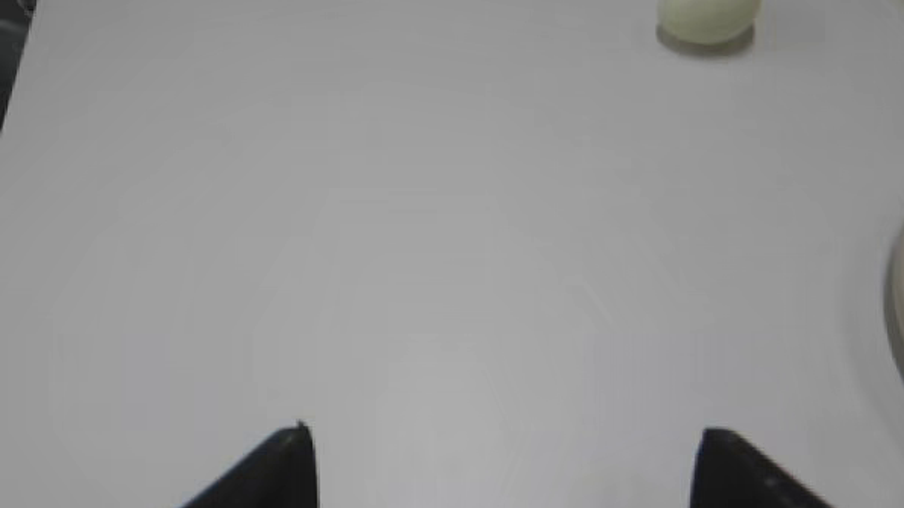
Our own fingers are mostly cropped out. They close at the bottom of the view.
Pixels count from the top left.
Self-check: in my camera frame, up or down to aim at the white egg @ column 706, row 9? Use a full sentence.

To aim directly at the white egg @ column 706, row 9, the end effector must shift, in its own camera frame, up.

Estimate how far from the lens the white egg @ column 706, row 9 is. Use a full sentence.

By my estimate, the white egg @ column 706, row 9 is 42.1 centimetres from the camera.

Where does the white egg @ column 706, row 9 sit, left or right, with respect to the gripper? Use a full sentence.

From the hand's current position, the white egg @ column 706, row 9 is to the right.

